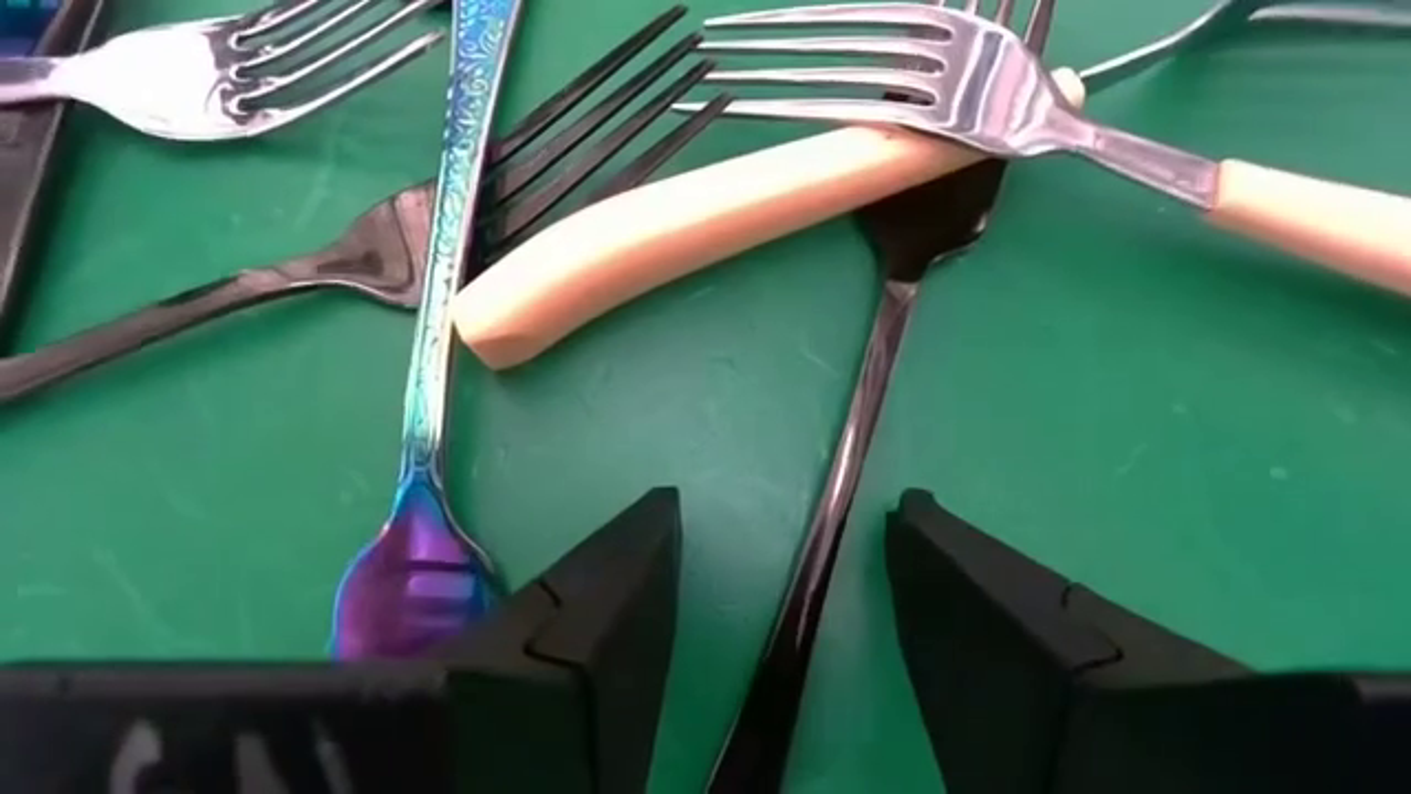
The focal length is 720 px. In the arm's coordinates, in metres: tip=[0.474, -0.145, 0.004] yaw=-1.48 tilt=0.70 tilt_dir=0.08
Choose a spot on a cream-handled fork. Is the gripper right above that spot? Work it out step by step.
Cream-handled fork: pixel (728, 201)
Going straight down, the gripper lands at: (780, 523)
Offset right in the picture ≈ -0.008 m
Offset up in the picture ≈ 0.044 m
Picture right, in the arm's axes = (cos(yaw), sin(yaw)) = (cos(-1.48), sin(-1.48)) = (0.091, -0.996)
Picture up, in the arm's axes = (-sin(yaw), cos(yaw)) = (0.996, 0.091)
Move = offset right * picture right + offset up * picture up = -0.008 * (0.091, -0.996) + 0.044 * (0.996, 0.091) = (0.043, 0.012) m
New position = tip + move = (0.474, -0.145) + (0.043, 0.012) = (0.517, -0.133) m
Distance to move = sqrt(0.043^2 + 0.012^2) = 0.045 m
Lined up (within 0.02 m)? 0.045 >= 0.02, so no
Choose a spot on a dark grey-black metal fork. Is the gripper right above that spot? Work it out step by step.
Dark grey-black metal fork: pixel (849, 466)
Going straight down, the gripper lands at: (780, 523)
Offset right in the picture ≈ 0.012 m
Offset up in the picture ≈ 0.008 m
Picture right, in the arm's axes = (cos(yaw), sin(yaw)) = (cos(-1.48), sin(-1.48)) = (0.091, -0.996)
Picture up, in the arm's axes = (-sin(yaw), cos(yaw)) = (0.996, 0.091)
Move = offset right * picture right + offset up * picture up = 0.012 * (0.091, -0.996) + 0.008 * (0.996, 0.091) = (0.009, -0.011) m
New position = tip + move = (0.474, -0.145) + (0.009, -0.011) = (0.483, -0.156) m
Distance to move = sqrt(0.009^2 + (-0.011)^2) = 0.014 m
Lined up (within 0.02 m)? 0.014 < 0.02, so yes
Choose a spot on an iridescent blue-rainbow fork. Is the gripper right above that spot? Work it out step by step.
Iridescent blue-rainbow fork: pixel (444, 290)
Going straight down, the gripper lands at: (780, 523)
Offset right in the picture ≈ -0.053 m
Offset up in the picture ≈ 0.034 m
Picture right, in the arm's axes = (cos(yaw), sin(yaw)) = (cos(-1.48), sin(-1.48)) = (0.091, -0.996)
Picture up, in the arm's axes = (-sin(yaw), cos(yaw)) = (0.996, 0.091)
Move = offset right * picture right + offset up * picture up = -0.053 * (0.091, -0.996) + 0.034 * (0.996, 0.091) = (0.029, 0.056) m
New position = tip + move = (0.474, -0.145) + (0.029, 0.056) = (0.503, -0.089) m
Distance to move = sqrt(0.029^2 + 0.056^2) = 0.063 m
Lined up (within 0.02 m)? 0.063 >= 0.02, so no
